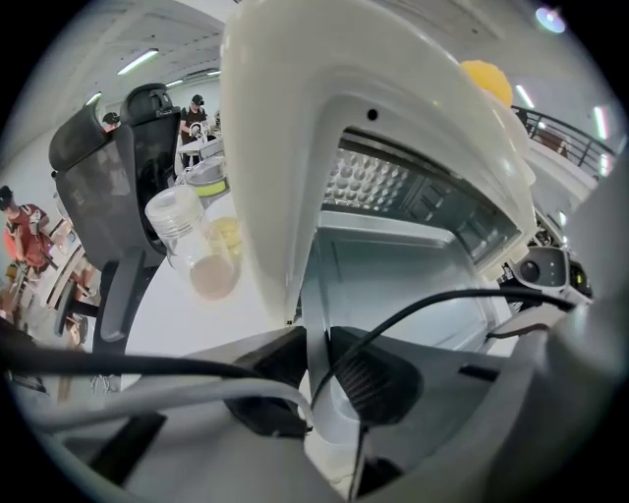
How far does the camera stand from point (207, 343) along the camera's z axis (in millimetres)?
168

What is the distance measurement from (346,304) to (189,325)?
0.791 ft

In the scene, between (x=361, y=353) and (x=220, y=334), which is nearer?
(x=361, y=353)

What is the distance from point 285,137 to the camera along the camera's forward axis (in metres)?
0.03

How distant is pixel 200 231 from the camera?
13.6 cm

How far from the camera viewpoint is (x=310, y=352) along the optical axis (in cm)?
9.7

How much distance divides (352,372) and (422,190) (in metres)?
0.39

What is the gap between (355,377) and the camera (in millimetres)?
68

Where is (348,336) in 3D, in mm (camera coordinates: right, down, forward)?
(20, 52, 82)

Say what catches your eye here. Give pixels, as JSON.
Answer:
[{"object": "clear jar", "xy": [192, 247]}]

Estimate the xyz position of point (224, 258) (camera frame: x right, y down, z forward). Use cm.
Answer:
(-13.0, 1.0, 18.9)

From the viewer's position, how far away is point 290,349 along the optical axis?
76mm

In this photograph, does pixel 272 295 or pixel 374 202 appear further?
pixel 374 202

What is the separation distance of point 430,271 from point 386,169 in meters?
0.23

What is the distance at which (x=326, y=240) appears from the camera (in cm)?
16.7

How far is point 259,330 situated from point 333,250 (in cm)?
16.3

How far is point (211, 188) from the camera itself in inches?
6.21

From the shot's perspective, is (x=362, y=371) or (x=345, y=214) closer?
(x=362, y=371)
